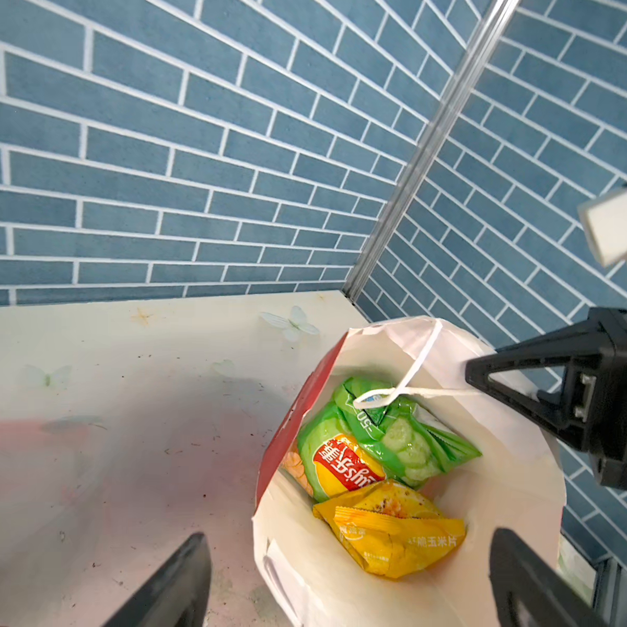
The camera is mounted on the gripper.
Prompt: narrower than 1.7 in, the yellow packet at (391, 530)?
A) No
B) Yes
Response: A

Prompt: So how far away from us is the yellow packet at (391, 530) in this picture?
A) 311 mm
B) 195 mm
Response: A

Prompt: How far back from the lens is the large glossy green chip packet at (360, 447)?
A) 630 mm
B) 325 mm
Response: B

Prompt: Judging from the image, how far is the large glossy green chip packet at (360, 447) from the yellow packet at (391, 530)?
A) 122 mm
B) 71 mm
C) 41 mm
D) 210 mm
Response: B

